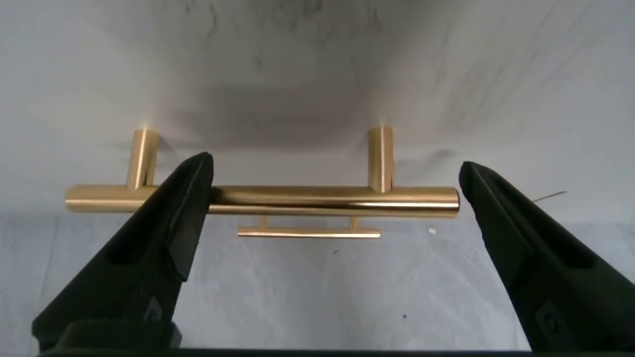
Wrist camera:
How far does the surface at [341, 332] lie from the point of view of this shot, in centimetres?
~52.2 centimetres.
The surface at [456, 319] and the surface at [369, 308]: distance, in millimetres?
~138 millimetres.
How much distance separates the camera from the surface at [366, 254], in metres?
~0.548 metres.
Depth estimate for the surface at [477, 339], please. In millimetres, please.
~509 millimetres.
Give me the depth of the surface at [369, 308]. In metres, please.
~0.528 metres.
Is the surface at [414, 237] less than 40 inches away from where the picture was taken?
Yes.
